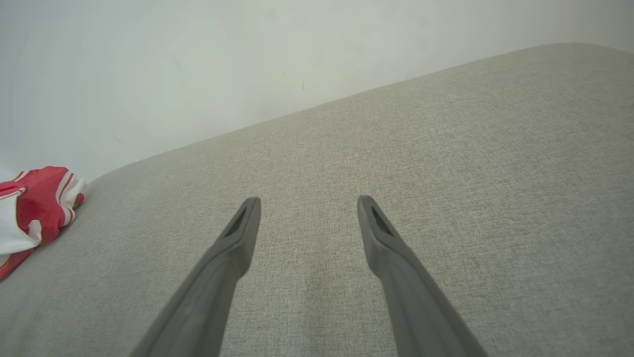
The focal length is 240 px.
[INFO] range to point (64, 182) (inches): 16.4
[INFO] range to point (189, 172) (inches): 13.9
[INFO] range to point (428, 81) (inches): 13.9
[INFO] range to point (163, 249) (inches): 9.7
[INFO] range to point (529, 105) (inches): 9.3
